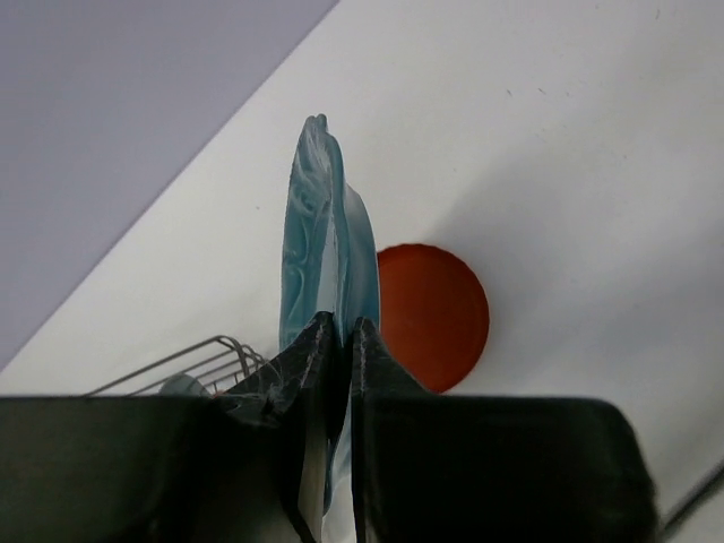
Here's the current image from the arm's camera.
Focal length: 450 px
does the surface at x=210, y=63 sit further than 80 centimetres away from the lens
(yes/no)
No.
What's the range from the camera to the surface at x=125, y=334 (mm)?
About 618 millimetres.
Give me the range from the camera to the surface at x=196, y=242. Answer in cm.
About 61.7 centimetres.
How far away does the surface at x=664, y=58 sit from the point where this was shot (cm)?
About 48.4 centimetres.
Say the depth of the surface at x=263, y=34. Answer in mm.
About 596 millimetres.
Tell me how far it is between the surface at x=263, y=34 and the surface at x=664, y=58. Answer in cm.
About 48.8 centimetres.
